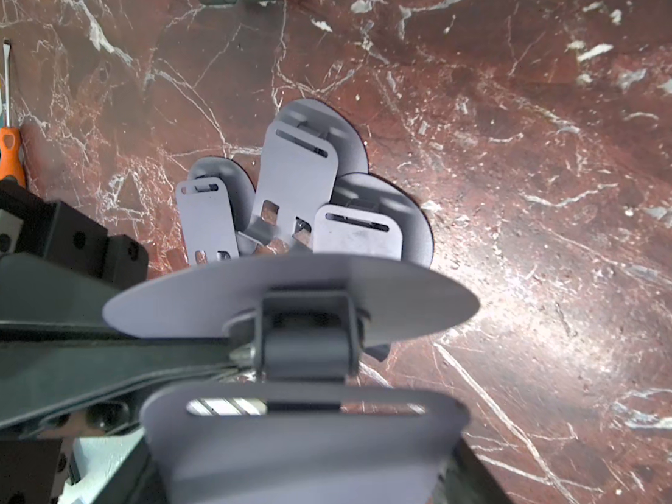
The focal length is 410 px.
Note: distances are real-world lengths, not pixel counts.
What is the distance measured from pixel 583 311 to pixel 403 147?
0.123 m

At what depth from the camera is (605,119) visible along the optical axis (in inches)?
7.63

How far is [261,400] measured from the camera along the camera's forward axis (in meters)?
0.071

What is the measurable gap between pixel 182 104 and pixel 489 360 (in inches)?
11.21

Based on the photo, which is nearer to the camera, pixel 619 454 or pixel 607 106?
pixel 607 106

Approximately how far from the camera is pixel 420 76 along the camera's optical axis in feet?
0.741

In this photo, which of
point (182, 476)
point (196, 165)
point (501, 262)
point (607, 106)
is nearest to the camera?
point (182, 476)

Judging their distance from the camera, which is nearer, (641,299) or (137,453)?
(137,453)

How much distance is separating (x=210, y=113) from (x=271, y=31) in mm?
82

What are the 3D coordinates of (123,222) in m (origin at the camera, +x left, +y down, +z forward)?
(0.226, -0.030, 0.416)

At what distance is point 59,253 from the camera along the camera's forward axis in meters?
0.146

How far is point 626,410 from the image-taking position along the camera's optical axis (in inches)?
9.14

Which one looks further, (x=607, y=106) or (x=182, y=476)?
(x=607, y=106)

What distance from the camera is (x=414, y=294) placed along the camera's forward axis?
94 millimetres

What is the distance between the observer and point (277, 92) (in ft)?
0.902

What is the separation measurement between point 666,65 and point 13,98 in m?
0.623

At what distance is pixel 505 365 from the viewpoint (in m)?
0.256

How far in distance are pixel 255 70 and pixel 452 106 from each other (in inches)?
5.50

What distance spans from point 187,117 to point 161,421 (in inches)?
11.85

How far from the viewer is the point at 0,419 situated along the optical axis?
0.099 meters

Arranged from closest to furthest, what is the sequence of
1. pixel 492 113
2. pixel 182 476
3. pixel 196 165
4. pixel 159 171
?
pixel 182 476 < pixel 492 113 < pixel 196 165 < pixel 159 171

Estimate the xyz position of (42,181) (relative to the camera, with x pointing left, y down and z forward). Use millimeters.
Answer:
(376, -84, 486)

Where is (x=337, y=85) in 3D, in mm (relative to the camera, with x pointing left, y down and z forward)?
(0, -98, 251)
